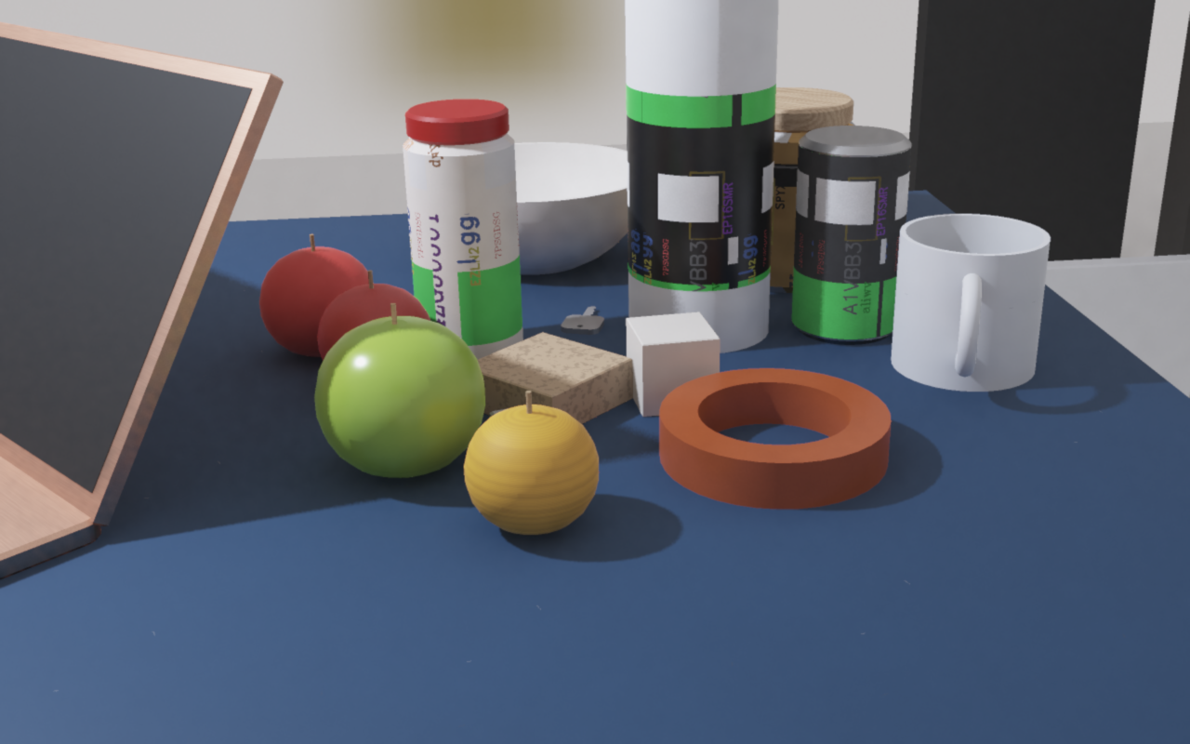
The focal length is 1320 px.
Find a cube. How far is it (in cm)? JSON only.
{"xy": [668, 355], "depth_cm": 70.4}
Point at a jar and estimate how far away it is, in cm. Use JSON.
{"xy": [465, 219], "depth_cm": 74.1}
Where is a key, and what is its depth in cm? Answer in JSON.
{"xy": [583, 323], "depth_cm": 84.2}
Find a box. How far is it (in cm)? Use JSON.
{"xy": [557, 377], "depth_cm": 70.6}
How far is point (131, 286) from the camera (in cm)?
62.7
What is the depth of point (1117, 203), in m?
3.595
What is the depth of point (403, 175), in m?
4.947
